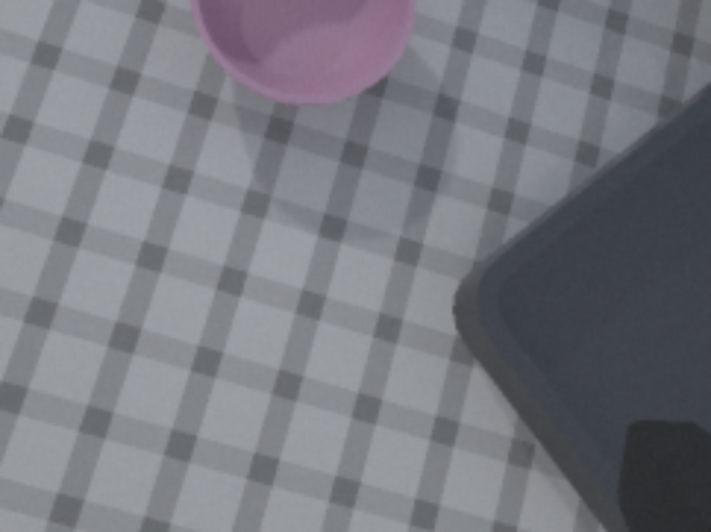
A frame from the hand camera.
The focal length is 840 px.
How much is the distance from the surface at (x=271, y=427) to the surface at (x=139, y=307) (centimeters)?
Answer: Around 6.9 cm
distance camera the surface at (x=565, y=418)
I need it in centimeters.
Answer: Around 31.4 cm
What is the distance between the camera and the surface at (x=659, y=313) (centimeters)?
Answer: Around 35.7 cm
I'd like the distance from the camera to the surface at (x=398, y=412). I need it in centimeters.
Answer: Around 33.4 cm
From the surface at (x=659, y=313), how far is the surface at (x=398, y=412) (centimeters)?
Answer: Around 11.9 cm
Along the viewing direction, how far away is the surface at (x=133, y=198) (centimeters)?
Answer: Around 32.6 cm
